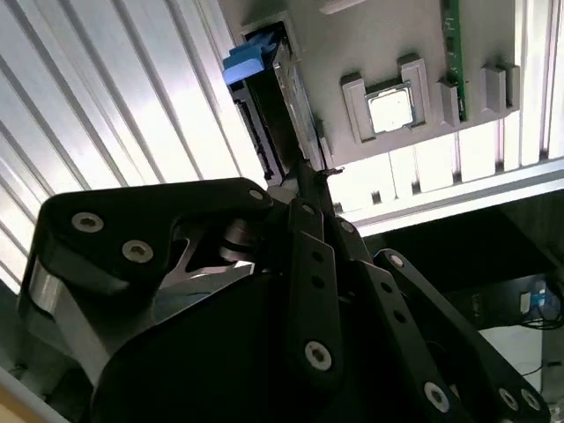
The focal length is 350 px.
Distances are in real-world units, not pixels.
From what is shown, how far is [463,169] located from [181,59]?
275mm

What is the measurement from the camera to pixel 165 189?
0.10 metres

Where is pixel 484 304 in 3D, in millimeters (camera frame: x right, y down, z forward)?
(611, 285, 1039)

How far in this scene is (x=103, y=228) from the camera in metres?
0.07

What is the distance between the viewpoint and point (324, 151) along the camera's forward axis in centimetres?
29.9

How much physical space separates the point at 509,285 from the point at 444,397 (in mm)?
1138

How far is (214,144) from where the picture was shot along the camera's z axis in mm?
326

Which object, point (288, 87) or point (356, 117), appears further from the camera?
point (356, 117)

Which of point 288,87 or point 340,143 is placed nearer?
point 288,87

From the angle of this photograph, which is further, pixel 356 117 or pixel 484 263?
pixel 484 263

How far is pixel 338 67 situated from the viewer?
28.0 centimetres

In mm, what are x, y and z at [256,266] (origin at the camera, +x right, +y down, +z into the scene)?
(-7, 18, 108)

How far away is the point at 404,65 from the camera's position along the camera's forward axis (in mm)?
269

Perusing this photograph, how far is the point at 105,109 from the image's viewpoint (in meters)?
0.31

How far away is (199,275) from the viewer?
0.10m

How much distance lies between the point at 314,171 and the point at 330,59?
6.17 inches

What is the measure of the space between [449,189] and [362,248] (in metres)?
0.27

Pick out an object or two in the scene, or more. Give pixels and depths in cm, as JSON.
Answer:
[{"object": "disk", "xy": [280, 97], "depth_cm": 15.1}]
